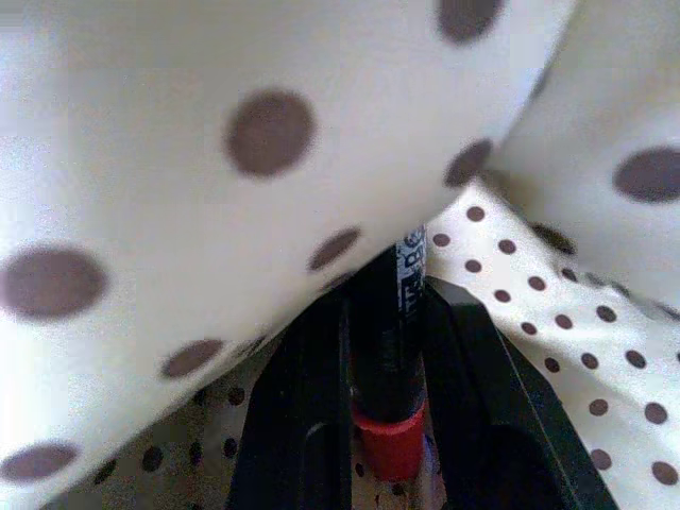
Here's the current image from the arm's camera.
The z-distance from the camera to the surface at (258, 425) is 62 millimeters.
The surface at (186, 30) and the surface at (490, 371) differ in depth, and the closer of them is the surface at (186, 30).
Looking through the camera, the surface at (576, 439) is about 59 millimeters away.
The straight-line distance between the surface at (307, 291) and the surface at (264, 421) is 21 millimeters.
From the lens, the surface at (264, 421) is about 62 millimeters away.
